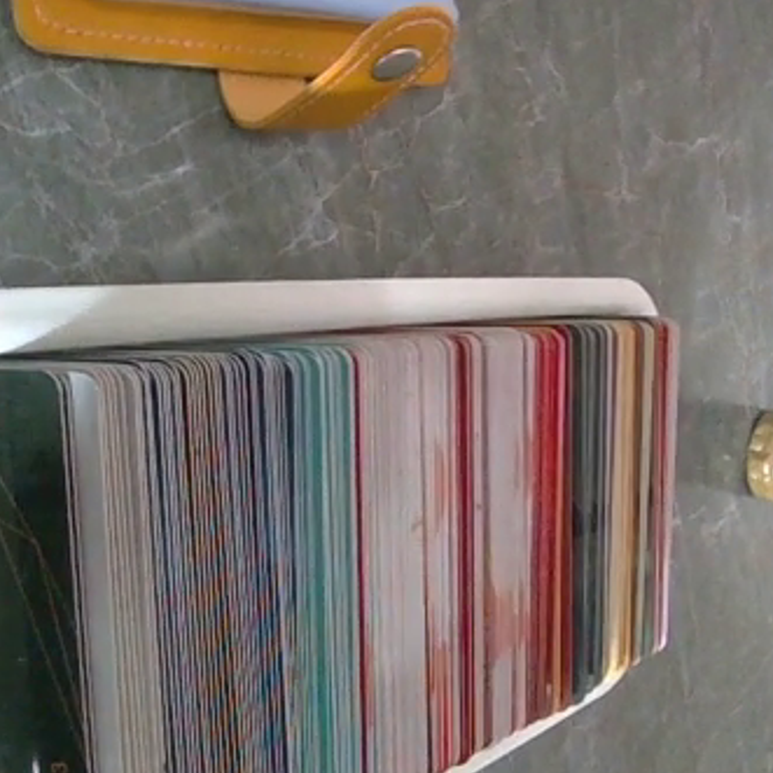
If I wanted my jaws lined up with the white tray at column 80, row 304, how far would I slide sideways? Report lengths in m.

left by 0.041

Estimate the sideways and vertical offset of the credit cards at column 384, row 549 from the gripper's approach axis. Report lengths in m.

right by 0.002, then down by 0.027

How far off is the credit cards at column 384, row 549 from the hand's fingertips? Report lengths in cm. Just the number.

6.5

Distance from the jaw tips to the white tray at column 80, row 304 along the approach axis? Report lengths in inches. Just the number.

2.0

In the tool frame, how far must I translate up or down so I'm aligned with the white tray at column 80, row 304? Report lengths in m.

up by 0.023

